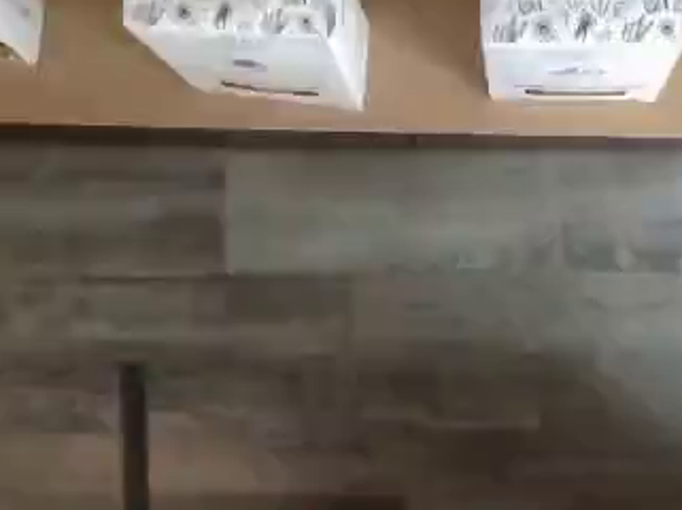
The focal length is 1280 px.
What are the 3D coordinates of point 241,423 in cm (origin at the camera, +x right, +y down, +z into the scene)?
(-8.1, 13.7, 104.6)

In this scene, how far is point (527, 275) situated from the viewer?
3.350ft

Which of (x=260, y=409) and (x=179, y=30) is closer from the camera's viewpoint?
(x=179, y=30)

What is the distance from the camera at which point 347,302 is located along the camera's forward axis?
103.6 cm

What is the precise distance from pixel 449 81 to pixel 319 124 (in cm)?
10.6

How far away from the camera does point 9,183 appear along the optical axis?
1069 mm

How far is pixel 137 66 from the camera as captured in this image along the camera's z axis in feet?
3.36

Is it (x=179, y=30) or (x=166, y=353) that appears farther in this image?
(x=166, y=353)

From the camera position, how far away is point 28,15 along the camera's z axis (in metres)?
1.02

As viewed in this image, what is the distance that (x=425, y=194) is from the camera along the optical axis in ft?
3.38

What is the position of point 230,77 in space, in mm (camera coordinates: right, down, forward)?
(-80, -129, 974)

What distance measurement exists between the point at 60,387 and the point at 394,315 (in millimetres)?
275

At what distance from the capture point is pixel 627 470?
1.01 m

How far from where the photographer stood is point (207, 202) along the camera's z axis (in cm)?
104.9

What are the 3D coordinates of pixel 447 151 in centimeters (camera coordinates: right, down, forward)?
(8.5, -8.2, 102.8)

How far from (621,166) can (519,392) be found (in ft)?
0.65

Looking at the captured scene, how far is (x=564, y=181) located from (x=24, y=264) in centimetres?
43.7

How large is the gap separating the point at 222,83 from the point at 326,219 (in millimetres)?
133

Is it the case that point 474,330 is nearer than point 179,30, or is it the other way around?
point 179,30

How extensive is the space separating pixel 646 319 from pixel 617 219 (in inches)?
3.31

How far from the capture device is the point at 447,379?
102.7 centimetres
